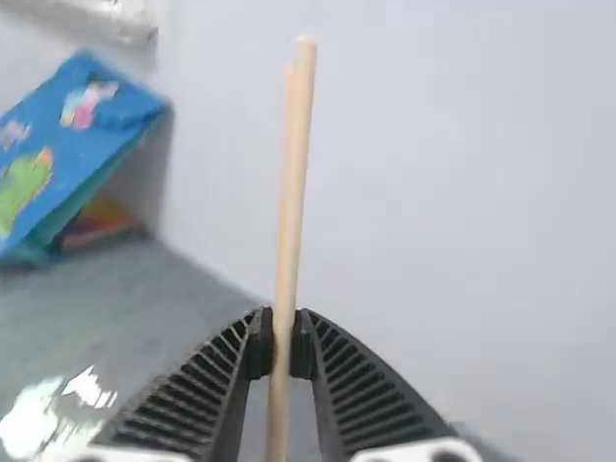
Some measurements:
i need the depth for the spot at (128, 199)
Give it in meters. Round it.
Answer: 0.68 m, roughly.
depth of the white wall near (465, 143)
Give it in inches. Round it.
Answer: It's about 16 in away.
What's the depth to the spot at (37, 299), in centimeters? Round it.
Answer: 46 cm, roughly.
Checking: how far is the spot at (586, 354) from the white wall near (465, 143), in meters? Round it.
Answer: Roughly 0.22 m in a straight line.
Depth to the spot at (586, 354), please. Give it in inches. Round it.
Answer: 16 in, roughly.
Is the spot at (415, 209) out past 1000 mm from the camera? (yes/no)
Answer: no
